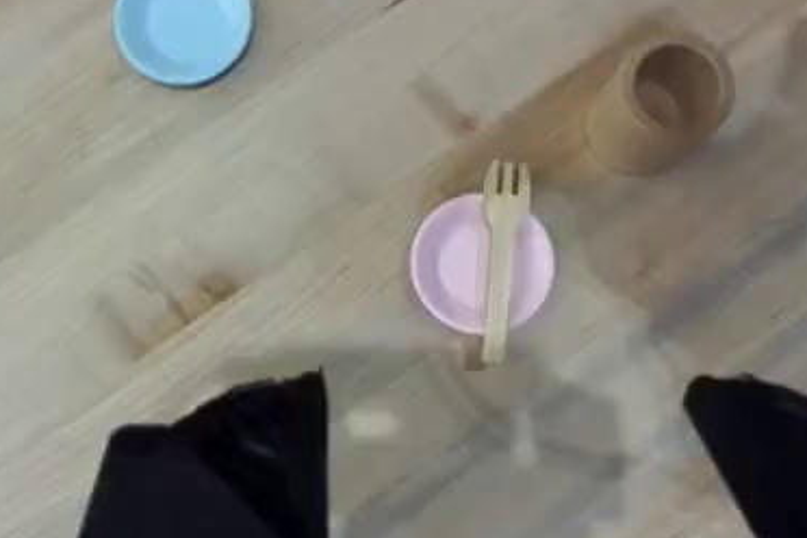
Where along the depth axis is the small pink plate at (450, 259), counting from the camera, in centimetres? That's 44.5 centimetres.
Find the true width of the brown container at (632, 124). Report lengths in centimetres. Maybe 5.5 centimetres.
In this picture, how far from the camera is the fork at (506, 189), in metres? Its depth is about 0.435 metres.
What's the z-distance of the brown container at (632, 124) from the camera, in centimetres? Close to 40.0 centimetres.
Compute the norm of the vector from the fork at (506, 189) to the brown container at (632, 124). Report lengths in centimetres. ~7.1 centimetres
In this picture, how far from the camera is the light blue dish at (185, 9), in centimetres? Looks like 46.1 centimetres.
